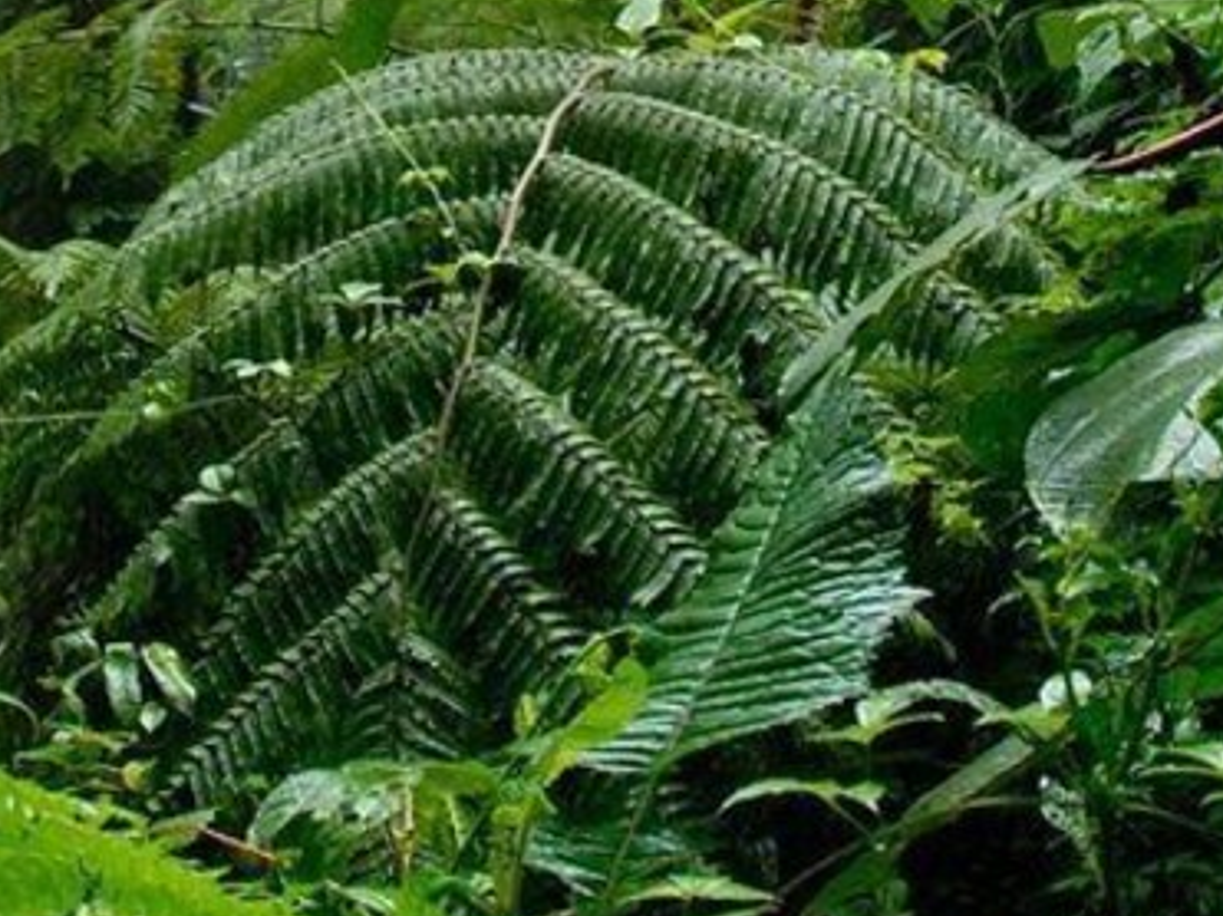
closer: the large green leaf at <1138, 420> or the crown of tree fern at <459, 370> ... large green leaf
